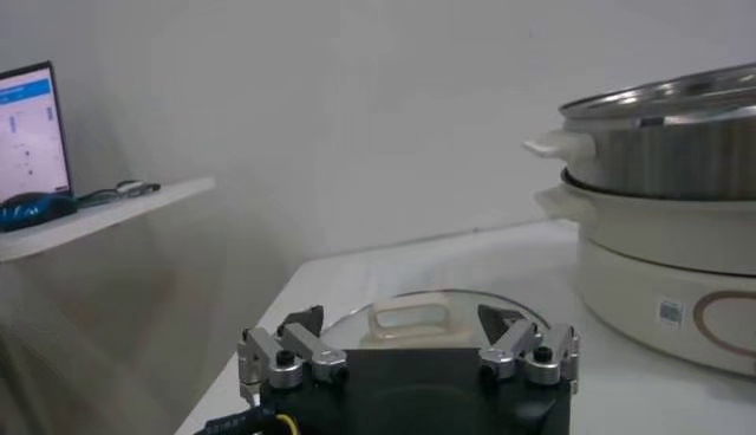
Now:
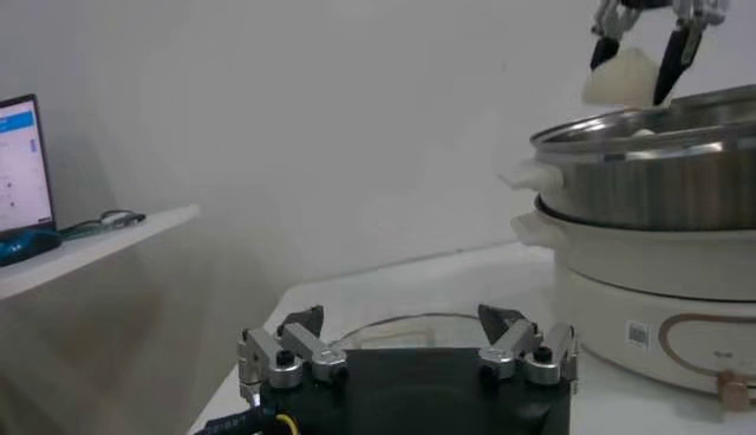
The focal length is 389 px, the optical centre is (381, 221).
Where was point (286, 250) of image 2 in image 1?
[300, 224]
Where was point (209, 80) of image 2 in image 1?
[224, 50]
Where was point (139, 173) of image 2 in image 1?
[154, 144]
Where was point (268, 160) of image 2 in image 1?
[283, 132]
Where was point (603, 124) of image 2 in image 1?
[638, 97]
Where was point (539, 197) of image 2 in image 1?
[566, 171]
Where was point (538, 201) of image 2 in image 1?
[564, 174]
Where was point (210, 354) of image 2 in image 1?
[223, 326]
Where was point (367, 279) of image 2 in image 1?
[381, 256]
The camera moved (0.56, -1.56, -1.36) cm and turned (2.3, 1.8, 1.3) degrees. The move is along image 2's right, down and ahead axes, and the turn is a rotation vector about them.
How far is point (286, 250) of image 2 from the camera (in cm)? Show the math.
Match in image 1: (300, 224)
Lens distortion: small
Without the rotation = (300, 224) rotated by (-2.3, -1.8, -1.3) degrees = (287, 242)
Parallax in y = 242 − 250 = -8 px, too small to triangulate
Depth by eye ≈ 79.2 cm
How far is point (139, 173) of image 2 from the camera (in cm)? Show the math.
Match in image 1: (154, 144)
Lens distortion: small
Without the rotation = (154, 144) rotated by (-2.3, -1.8, -1.3) degrees = (137, 164)
Parallax in y = 164 − 173 = -9 px, too small to triangulate
Depth by eye ≈ 78.2 cm
